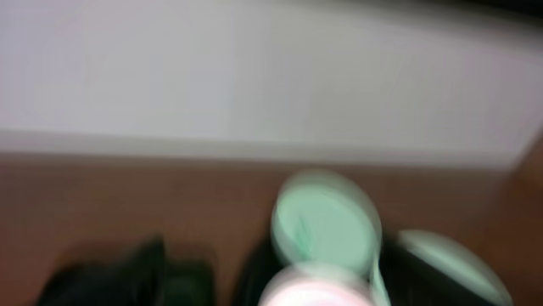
In the pointing direction, the distance still to close between the jaws and the plates seen at column 327, row 223 is 0.303 m.
The side offset from the fingertips to the plates seen at column 327, row 223 works out to 0.093 m right.
